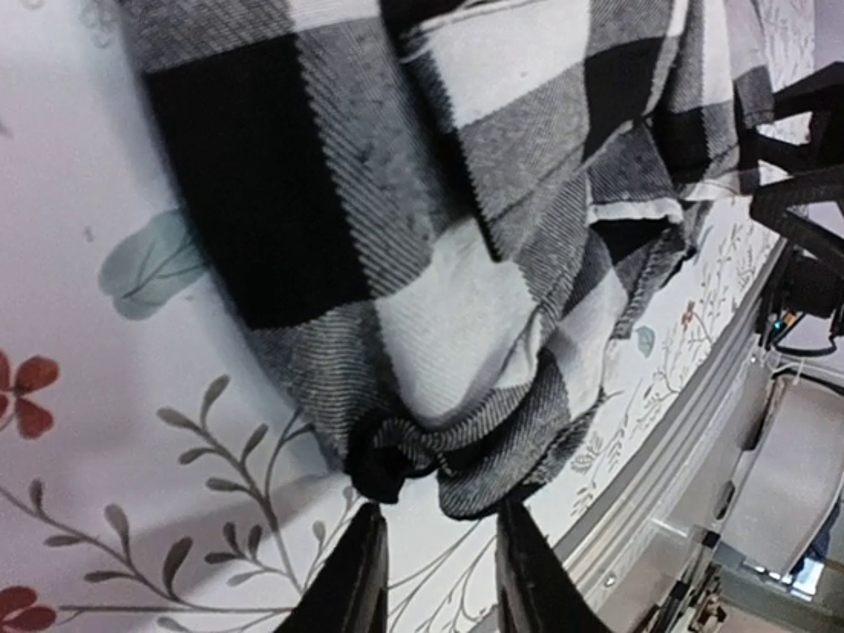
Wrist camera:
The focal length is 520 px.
fingertips to the fabric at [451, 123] (centimetres):
7.4
